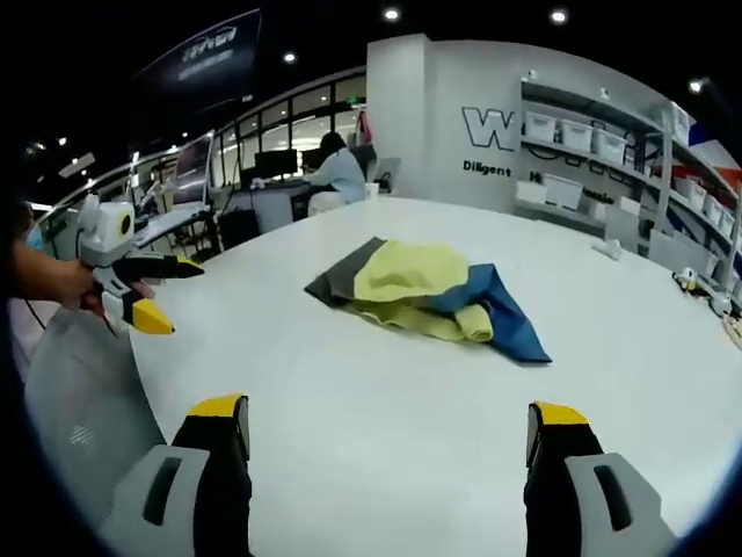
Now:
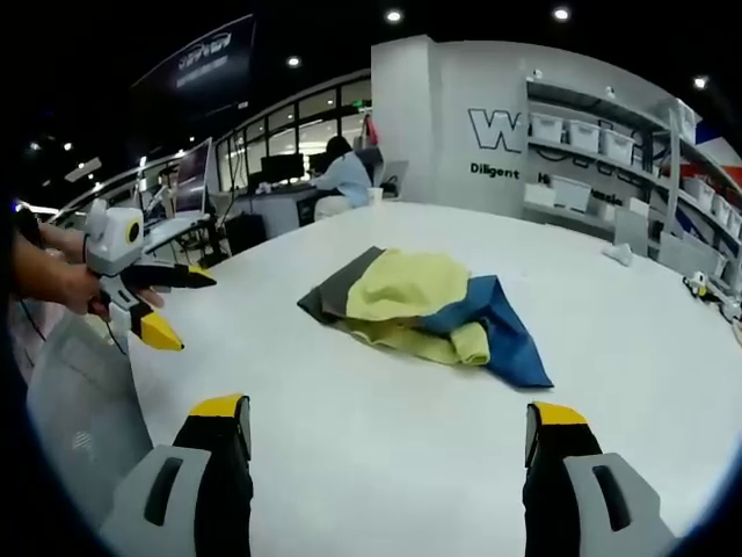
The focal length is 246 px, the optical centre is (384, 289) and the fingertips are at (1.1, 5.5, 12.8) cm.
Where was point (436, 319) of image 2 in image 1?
[441, 300]
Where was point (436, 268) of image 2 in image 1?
[438, 256]
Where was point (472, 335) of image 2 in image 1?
[475, 315]
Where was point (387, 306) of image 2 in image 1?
[393, 290]
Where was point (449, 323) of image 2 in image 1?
[453, 304]
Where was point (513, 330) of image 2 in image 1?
[511, 312]
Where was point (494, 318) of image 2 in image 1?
[493, 301]
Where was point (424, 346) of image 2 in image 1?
[431, 325]
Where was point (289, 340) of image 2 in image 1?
[295, 324]
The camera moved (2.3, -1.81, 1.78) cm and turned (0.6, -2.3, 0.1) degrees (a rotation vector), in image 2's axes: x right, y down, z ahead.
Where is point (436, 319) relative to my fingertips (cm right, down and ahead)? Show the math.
Match in image 1: (441, 300)
Lens distortion: small
With the camera's turn undone = (441, 300) rotated by (-0.6, 2.3, -0.1) degrees = (452, 303)
Shift in x = 452 - 436 = 16 px
Pixels from centre = 452 - 384 = 68 px
Depth = (focal length * move right - pixels from centre * move ahead) / shift = (246 * 2.3 - 68 * 1.78) / 16 = (565.8 - 121.04) / 16 = 444.76 / 16 = 27.8 cm
Right of the camera = (x - centre x) * depth / focal length = (436 - 384) * 27.8 / 246 = 5.9 cm
Down from the camera = (y - centre y) * depth / focal length = (319 - 289) * 27.8 / 246 = 3.4 cm
Offset = (right, down, depth) - fingertips = (5.9, 3.4, 27.8) - (1.1, 5.5, 12.8) = (4.8, -2.1, 15.0) cm
Between the fingers? no
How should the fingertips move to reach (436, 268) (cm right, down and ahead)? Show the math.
Match in image 1: (438, 256)
Lens distortion: too large to triangulate
Depth ≈ 37.2 cm
Right of the camera ≈ 8.0 cm
Down from the camera ≈ -3.3 cm
Offset = (right, down, depth) - fingertips = (8.0, -3.3, 37.2) - (1.1, 5.5, 12.8) = (6.9, -8.8, 24.4) cm
Between the fingers? no
